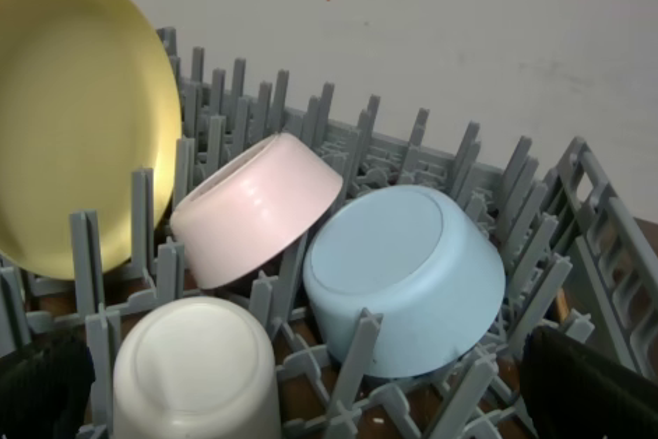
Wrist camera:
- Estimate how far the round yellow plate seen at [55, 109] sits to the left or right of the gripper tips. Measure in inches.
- Left: 5.8 inches
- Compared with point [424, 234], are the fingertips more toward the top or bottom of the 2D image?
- Bottom
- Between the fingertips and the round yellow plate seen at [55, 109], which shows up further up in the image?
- The round yellow plate seen at [55, 109]
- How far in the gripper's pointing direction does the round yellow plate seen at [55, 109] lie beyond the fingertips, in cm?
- 19.7 centimeters
